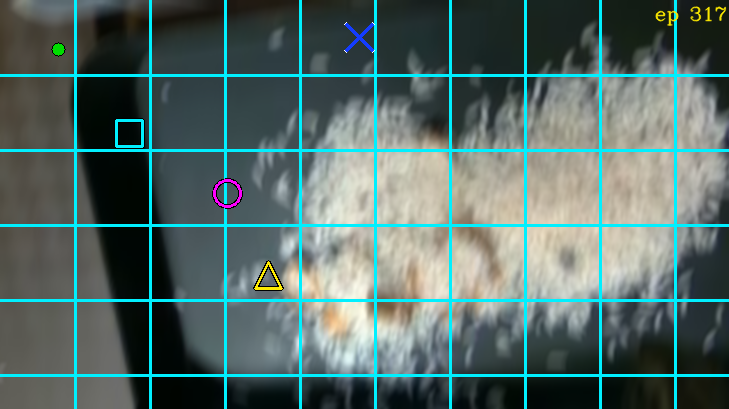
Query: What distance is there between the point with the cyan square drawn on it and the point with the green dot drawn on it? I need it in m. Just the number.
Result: 0.048
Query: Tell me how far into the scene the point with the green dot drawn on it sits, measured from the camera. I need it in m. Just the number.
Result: 0.297
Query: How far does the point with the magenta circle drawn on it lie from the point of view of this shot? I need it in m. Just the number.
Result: 0.312
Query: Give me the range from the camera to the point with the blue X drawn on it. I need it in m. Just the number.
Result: 0.287
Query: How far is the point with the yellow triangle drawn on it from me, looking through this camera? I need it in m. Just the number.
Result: 0.322
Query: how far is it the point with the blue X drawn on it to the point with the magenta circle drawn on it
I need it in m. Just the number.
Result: 0.086
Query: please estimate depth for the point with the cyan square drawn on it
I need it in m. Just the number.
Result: 0.299
